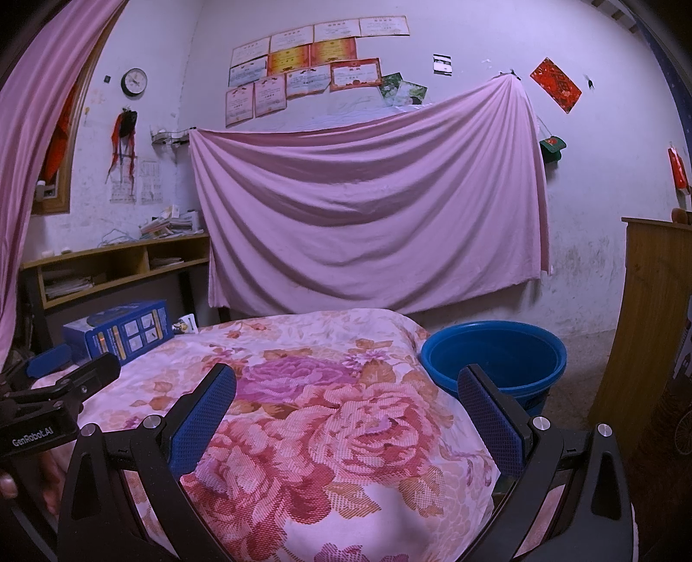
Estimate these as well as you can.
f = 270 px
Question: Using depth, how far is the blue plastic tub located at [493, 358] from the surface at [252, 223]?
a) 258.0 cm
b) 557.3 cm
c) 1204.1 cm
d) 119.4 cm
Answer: d

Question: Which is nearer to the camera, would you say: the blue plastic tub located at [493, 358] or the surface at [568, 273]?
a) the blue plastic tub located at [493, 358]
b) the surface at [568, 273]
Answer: a

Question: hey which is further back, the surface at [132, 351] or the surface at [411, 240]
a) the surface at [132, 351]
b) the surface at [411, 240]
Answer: b

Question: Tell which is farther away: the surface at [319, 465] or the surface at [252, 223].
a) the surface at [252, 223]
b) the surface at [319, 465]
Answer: a

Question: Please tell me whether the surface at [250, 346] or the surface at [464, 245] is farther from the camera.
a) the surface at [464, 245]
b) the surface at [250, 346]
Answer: a

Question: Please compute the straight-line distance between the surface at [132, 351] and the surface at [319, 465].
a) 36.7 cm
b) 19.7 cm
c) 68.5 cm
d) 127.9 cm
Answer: a

